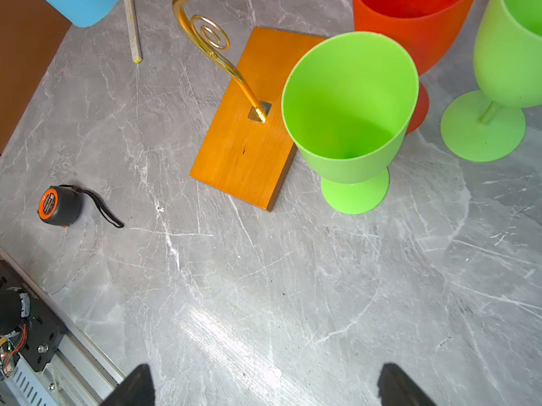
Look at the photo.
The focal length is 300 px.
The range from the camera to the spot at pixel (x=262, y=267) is fourteen inches.
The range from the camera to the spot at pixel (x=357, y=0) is eight inches.
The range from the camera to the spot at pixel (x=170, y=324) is fifteen inches.
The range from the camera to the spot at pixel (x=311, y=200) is fourteen inches.
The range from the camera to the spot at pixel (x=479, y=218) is twelve inches.
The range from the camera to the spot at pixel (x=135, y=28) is twenty inches.
